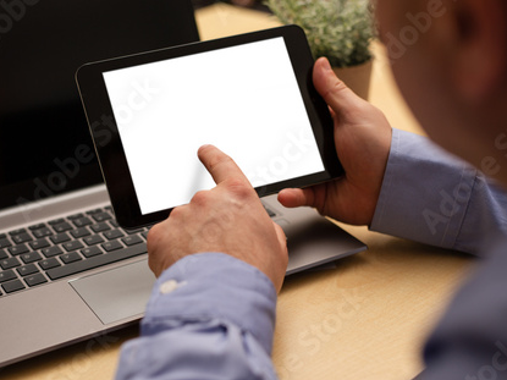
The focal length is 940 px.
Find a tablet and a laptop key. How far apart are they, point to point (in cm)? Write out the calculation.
Tablet: at (205, 111), depth ≈ 86.0 cm
Laptop key: at (95, 262), depth ≈ 85.2 cm
Gap across the image ≈ 16.9 cm
Depth gap = 86.0 - 85.2 = 0.8 cm
Distance = sqrt(gap across the image^2 + depth gap^2) = sqrt(16.9^2 + 0.8^2) = 16.9 cm
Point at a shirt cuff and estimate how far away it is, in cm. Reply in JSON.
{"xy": [214, 296], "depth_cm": 68.7}
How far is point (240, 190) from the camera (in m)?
0.799
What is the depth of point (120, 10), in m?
0.992
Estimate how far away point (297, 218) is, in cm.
91.9
